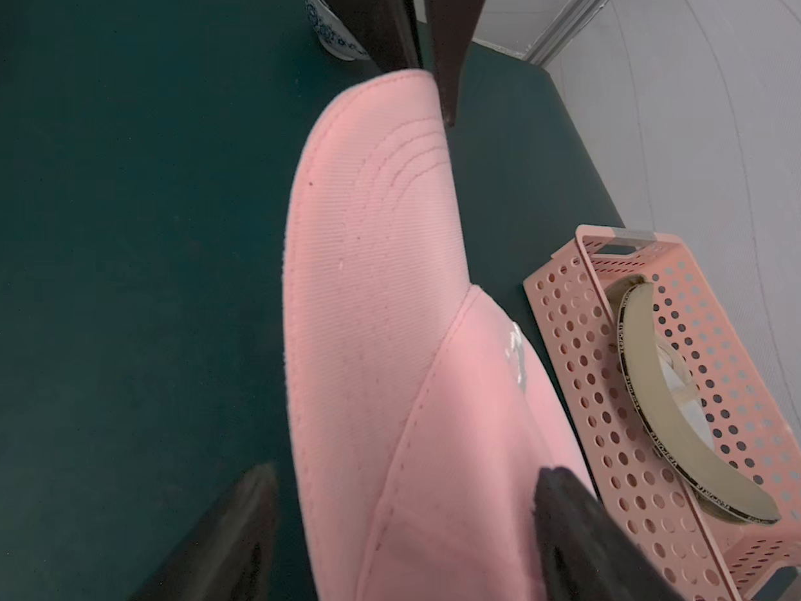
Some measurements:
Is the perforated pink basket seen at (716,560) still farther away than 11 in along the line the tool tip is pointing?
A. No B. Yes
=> A
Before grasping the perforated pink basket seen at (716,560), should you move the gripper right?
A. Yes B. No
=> A
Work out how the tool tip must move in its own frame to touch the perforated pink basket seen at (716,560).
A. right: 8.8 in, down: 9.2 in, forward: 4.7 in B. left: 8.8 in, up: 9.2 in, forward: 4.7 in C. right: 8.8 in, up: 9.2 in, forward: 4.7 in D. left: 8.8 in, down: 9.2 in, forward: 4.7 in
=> A
